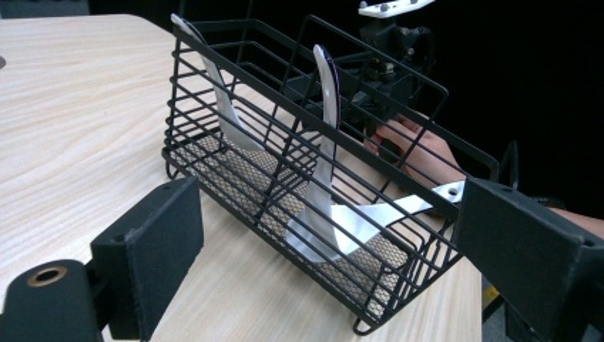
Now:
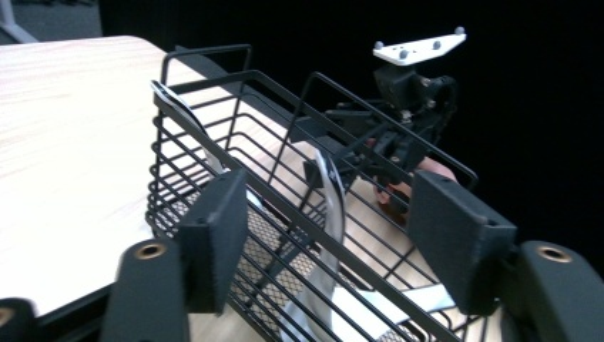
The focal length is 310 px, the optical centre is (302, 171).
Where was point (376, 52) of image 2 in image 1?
[361, 10]
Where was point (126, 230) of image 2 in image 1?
[139, 172]
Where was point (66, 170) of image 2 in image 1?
[83, 123]
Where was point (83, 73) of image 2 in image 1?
[88, 45]
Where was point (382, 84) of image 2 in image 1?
[367, 40]
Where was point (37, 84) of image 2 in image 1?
[47, 53]
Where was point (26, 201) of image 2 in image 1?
[51, 146]
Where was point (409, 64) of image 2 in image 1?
[390, 16]
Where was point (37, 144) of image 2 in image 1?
[55, 101]
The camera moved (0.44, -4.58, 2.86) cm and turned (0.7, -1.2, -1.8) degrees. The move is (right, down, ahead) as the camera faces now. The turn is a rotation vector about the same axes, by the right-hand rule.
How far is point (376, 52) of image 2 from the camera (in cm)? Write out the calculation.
Same point in image 1: (361, 10)
Lens distortion: small
With the camera's turn undone = (361, 10) rotated by (-0.7, 1.2, 1.8) degrees = (372, 16)
Disparity in y = 16 - 52 = -36 px
Pixels from centre = 16 - 171 = -155 px
Depth = (focal length · move down - pixels from centre · move ahead) / disparity = (310 · (-4.58) - (-155) · 2.86) / (-36) = (-1419.8 - (-443.3)) / (-36) = -976.5 / (-36) = 27.1 cm
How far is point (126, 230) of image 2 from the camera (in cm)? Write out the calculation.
Same point in image 1: (139, 172)
Lens distortion: small
With the camera's turn undone = (139, 172) rotated by (-0.7, 1.2, 1.8) degrees = (147, 171)
Disparity in y = 171 - 230 = -59 px
Pixels from centre = 171 - 171 = 0 px
Depth = (focal length · move down - pixels from centre · move ahead) / disparity = (310 · (-4.58) - 0 · 2.86) / (-59) = (-1419.8 - 0) / (-59) = -1419.8 / (-59) = 24.1 cm
